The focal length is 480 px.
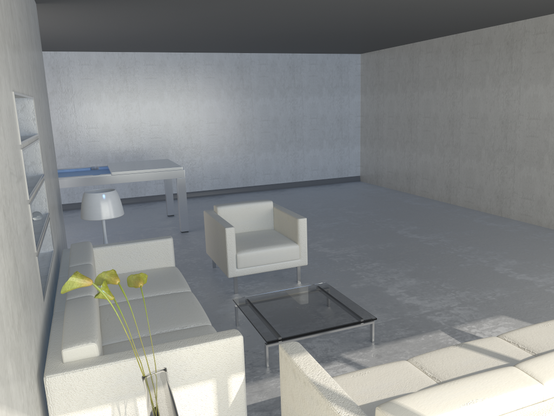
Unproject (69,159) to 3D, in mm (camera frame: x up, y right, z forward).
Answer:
(783, -3353, 7754)

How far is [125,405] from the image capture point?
1972 mm

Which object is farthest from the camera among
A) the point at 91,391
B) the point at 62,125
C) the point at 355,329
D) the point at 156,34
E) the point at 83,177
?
the point at 62,125

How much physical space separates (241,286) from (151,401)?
8.55ft

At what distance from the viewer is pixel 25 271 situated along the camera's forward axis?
6.14 ft

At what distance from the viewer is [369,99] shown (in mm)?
9222

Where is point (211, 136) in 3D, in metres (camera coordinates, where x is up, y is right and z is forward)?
(1.27, -1.17, 8.55)

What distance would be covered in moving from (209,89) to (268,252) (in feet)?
16.5

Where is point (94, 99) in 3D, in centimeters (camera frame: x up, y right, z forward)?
(174, -294, 773)

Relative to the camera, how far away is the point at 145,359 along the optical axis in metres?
1.97

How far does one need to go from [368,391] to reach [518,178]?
16.8 ft

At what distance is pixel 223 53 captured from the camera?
8.36 metres

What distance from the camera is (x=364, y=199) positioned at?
8023mm

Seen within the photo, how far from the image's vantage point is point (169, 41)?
672 centimetres

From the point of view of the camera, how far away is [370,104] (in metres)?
9.19

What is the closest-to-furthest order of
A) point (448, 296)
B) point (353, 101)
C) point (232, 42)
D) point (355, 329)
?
point (355, 329) < point (448, 296) < point (232, 42) < point (353, 101)

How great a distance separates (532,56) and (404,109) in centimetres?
260

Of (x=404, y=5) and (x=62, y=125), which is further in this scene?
(x=62, y=125)

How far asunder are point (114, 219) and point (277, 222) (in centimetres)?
345

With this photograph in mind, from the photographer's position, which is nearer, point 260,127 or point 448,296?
point 448,296

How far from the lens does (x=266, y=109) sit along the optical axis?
8.83 metres

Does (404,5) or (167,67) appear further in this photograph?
(167,67)

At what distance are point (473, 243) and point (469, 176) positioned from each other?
195 centimetres
